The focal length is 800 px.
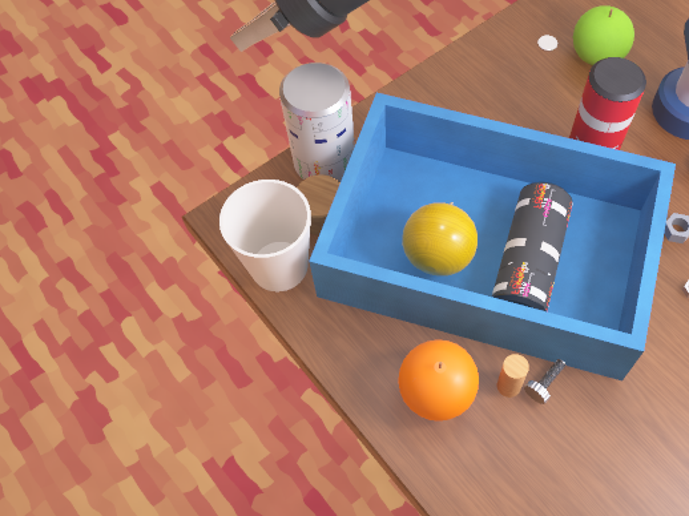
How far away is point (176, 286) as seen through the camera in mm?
1781

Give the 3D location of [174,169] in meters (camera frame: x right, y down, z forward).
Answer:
(-0.399, -0.209, 1.929)

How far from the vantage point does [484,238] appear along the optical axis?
79.9cm

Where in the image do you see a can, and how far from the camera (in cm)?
(534, 246), 73.2 cm

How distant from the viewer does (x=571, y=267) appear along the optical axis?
2.551 feet

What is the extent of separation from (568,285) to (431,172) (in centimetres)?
18.7

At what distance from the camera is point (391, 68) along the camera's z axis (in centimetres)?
203.8

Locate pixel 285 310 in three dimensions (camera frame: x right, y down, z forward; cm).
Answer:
(-5.7, 5.1, 77.9)

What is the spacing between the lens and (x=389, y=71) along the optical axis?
6.673 feet

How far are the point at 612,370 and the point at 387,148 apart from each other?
1.085 feet

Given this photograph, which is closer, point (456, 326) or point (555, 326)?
point (555, 326)

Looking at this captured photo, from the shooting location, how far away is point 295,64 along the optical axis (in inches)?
81.14

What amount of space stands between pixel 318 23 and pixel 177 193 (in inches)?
47.37

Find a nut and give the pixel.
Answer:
[681, 222]

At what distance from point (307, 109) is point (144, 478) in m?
1.080

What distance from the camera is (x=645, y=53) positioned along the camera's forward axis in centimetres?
90.3

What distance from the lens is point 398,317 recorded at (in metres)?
0.762

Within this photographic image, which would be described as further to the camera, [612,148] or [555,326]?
[612,148]

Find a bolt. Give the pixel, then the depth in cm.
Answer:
(543, 383), 71.0 cm
